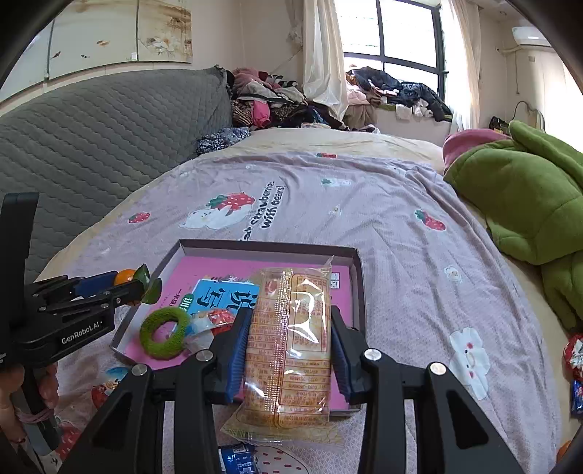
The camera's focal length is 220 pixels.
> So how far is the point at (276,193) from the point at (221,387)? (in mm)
497 mm.
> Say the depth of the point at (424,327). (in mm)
235 mm.
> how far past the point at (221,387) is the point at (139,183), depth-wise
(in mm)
687 mm.
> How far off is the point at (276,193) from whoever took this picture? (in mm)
523 mm.
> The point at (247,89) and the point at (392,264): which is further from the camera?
The point at (247,89).
